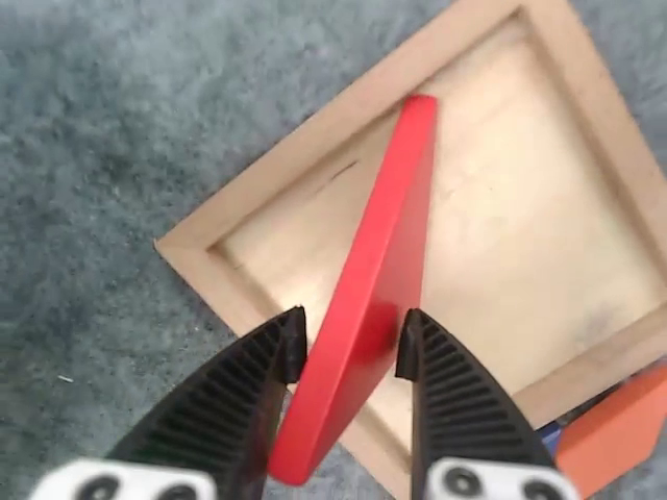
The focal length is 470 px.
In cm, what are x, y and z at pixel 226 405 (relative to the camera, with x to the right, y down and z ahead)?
(-2.0, 3.1, 9.2)

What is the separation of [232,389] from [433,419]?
39 millimetres

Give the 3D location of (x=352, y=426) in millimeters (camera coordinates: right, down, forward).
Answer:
(8, 60, 157)

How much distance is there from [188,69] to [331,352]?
0.09 meters

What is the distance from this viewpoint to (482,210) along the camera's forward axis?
0.464 ft

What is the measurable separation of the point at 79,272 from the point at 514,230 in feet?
0.44

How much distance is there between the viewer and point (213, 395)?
9.3 cm

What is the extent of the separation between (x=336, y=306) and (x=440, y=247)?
53 millimetres

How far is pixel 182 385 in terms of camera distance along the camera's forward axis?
0.306ft

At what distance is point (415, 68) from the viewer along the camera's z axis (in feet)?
0.41

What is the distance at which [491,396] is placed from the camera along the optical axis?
0.306ft

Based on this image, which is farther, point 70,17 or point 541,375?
point 541,375

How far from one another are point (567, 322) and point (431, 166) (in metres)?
0.07

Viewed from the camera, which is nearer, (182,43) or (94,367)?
(182,43)

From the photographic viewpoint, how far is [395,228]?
114 mm

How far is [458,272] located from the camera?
0.15 m

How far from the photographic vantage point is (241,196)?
0.439 ft

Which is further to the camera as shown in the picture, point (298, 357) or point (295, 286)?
point (295, 286)

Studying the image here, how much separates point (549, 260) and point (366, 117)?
0.233ft

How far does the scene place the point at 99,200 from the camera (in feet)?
0.46

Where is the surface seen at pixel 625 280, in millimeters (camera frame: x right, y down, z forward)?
(92, 11, 147)
